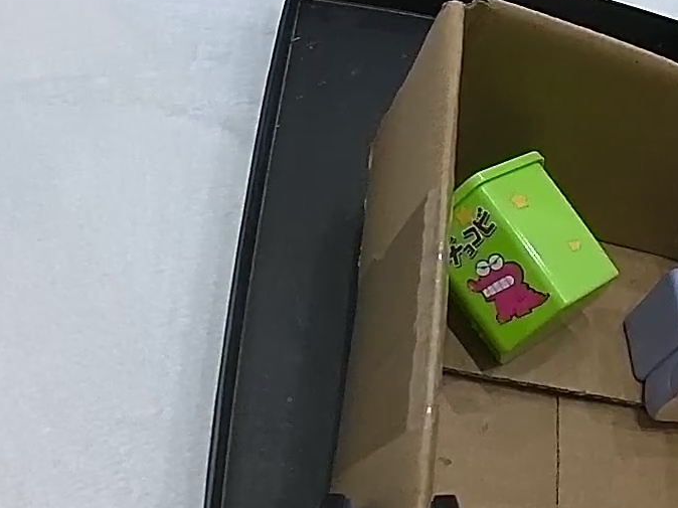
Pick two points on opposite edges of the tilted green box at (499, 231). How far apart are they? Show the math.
Real size ≈ 5.0 cm
Edge pixels: (464, 180), (559, 319)
Apparent size = sqrt((559 - 464)^2 + (319 - 180)^2) = 168 px
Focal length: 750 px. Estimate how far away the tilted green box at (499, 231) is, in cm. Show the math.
Distance from the camera = focal length * real size / apparent size = 750 * 5.0 / 168 = 22.3 cm
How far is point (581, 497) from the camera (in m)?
0.248
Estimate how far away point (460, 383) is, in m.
0.253
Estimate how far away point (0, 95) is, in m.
0.271
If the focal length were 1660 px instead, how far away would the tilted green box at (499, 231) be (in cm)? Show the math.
Distance from the camera = focal length * real size / apparent size = 1660 * 5.0 / 168 = 49.4 cm
